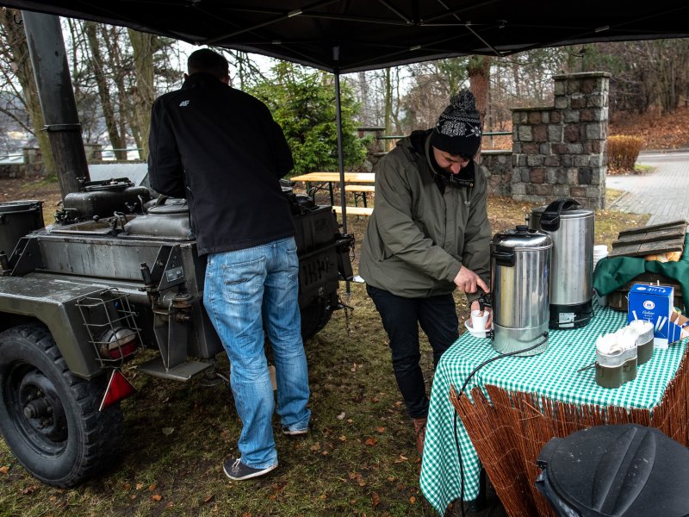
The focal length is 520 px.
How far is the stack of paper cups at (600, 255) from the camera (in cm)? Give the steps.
Edges: (595, 244), (594, 267)
Actual span ≈ 11.2 cm
Apparent span = √((595 - 594)² + (267 - 244)²) = 23 px
Depth = focal length · actual span / apparent span = 520 · 11.2 / 23 = 253.2 cm
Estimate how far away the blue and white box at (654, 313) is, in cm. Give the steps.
Edges: (658, 285), (658, 347)
Actual span ≈ 23.7 cm
Apparent span = 347 - 285 = 62 px
Depth = focal length · actual span / apparent span = 520 · 23.7 / 62 = 198.8 cm
